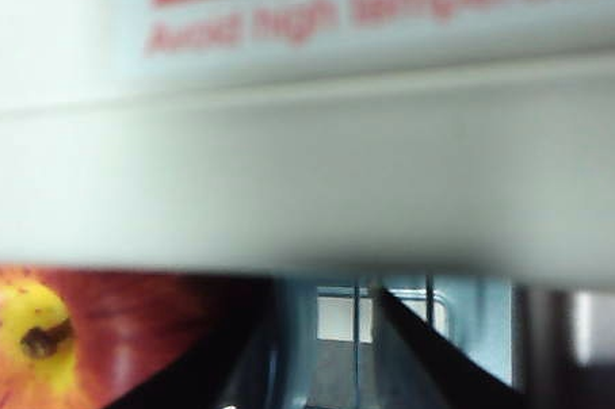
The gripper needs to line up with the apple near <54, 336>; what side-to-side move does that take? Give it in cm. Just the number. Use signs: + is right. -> -5.7
